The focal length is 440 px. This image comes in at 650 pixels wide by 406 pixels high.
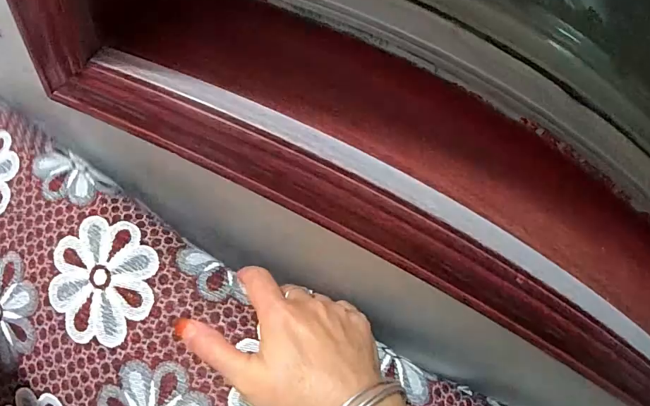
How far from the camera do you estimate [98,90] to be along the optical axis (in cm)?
22.4

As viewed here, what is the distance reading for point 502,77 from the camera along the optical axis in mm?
227

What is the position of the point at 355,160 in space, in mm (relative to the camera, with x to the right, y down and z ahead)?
(15, -20, 205)

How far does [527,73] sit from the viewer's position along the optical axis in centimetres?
21.5

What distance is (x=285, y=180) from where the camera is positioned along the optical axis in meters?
0.22

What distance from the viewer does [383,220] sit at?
0.21m

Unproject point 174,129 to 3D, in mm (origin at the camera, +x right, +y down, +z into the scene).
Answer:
(-81, -41, 226)

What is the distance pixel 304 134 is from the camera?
0.20 m

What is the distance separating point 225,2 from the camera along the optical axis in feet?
0.84

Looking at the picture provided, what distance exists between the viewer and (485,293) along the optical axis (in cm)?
22.7

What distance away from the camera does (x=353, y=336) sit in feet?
0.88

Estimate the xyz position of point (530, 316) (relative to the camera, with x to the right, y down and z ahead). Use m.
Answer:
(0.121, 0.060, 0.223)
